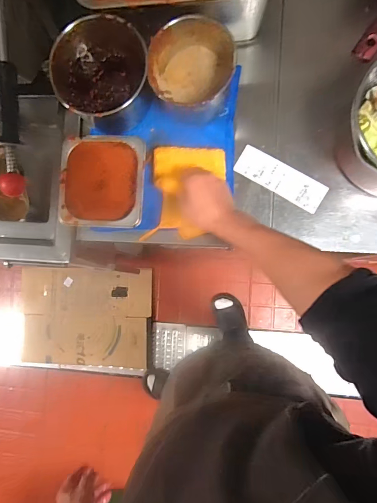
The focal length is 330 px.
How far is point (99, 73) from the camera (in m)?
0.57
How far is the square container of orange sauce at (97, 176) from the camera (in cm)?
66.0
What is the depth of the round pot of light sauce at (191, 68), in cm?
61.7
